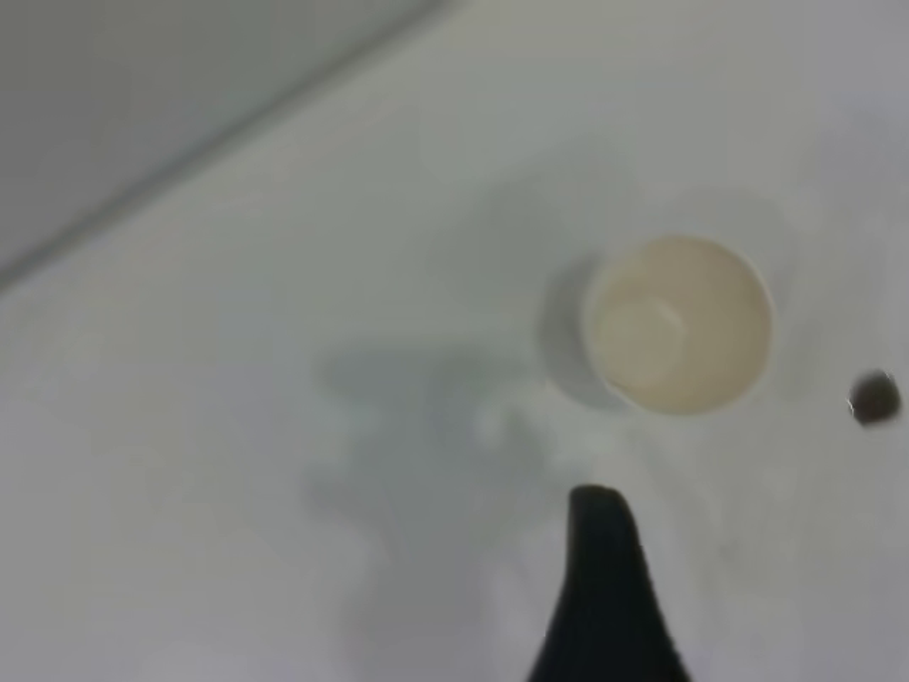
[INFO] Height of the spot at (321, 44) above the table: 28 mm
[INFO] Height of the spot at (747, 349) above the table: 33 mm
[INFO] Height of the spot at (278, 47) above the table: 51 mm
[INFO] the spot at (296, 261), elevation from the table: 0 mm
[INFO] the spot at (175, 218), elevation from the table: 0 mm
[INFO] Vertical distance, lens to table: 540 mm
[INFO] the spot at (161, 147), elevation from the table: 25 mm
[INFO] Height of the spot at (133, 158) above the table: 33 mm
